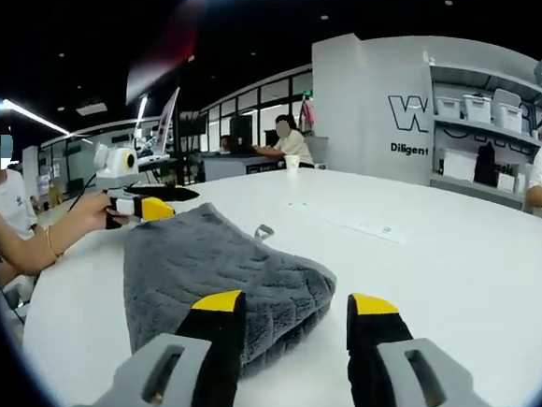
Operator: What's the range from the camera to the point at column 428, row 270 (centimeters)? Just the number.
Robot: 17.9
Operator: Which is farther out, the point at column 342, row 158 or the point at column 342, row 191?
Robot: point at column 342, row 158
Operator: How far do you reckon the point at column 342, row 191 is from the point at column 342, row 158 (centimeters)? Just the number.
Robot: 214.4
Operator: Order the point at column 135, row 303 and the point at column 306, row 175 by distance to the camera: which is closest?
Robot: point at column 135, row 303
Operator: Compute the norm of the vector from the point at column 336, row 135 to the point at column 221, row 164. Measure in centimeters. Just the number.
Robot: 162.8
